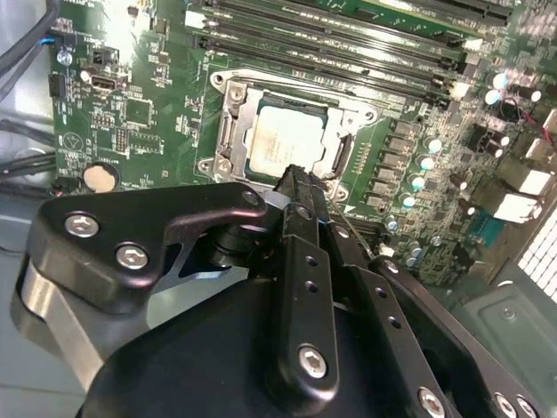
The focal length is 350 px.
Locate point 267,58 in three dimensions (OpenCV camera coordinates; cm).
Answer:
(-0.6, -8.6, 20.0)

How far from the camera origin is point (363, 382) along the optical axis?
0.07 m

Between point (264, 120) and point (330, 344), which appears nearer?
point (330, 344)

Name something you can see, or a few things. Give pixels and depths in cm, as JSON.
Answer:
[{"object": "cpu cover", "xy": [231, 130], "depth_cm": 21.5}]

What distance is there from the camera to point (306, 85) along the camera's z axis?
0.21m

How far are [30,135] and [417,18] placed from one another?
0.25 metres

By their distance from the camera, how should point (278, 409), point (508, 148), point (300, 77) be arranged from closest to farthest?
point (278, 409) → point (300, 77) → point (508, 148)

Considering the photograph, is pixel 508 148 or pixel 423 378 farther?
pixel 508 148

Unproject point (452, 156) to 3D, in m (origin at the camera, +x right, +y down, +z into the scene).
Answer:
(0.115, -0.035, 0.232)

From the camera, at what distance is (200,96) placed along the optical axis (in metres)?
0.21

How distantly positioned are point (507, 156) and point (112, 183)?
260 mm

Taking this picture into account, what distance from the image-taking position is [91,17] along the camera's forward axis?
0.19 m

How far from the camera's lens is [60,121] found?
21.6 cm

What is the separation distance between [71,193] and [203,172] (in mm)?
90

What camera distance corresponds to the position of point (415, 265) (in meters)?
0.28

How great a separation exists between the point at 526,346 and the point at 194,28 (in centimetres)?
24.6

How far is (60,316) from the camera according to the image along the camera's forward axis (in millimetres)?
67

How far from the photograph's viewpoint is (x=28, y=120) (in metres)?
0.23
